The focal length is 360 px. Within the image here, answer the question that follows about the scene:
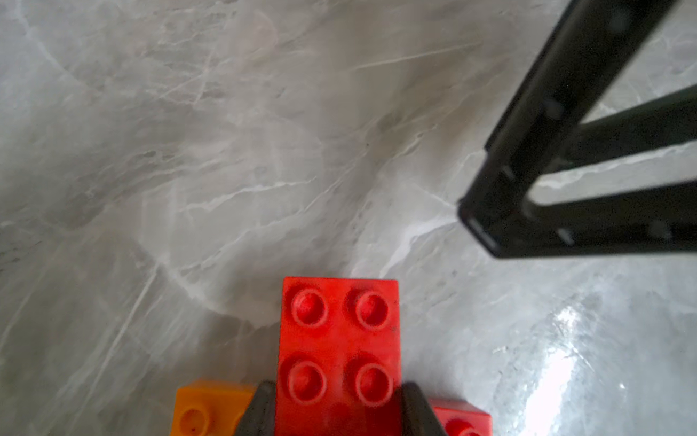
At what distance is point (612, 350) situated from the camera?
5.56 inches

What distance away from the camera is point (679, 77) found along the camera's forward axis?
17.4 centimetres

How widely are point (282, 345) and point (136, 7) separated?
0.171 metres

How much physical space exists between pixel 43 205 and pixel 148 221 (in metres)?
0.043

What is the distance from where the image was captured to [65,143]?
0.148 meters

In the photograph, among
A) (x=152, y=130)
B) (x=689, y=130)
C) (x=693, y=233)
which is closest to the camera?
(x=693, y=233)

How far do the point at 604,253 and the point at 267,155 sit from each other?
0.121m

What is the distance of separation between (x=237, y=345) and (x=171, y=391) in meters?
0.026

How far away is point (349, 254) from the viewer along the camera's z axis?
0.472 feet

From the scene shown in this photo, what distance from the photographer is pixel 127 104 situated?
0.506 feet

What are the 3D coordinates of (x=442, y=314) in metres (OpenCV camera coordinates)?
(0.036, 0.034, 0.140)

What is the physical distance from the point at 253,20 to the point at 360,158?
8.5cm

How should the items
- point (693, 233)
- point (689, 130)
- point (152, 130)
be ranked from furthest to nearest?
point (152, 130) → point (689, 130) → point (693, 233)

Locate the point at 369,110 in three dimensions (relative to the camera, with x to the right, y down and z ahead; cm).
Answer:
(0.9, -4.5, 16.0)

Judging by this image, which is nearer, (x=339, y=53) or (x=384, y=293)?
(x=384, y=293)

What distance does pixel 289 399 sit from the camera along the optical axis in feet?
0.287

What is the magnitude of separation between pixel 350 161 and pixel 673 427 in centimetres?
14.9

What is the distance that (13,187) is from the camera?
142 millimetres

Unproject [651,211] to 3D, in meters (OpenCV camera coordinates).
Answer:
(0.053, -0.001, 0.065)

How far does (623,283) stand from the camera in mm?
148

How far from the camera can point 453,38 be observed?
17.3 cm

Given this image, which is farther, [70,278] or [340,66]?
[340,66]

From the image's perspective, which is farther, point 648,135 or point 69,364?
point 69,364
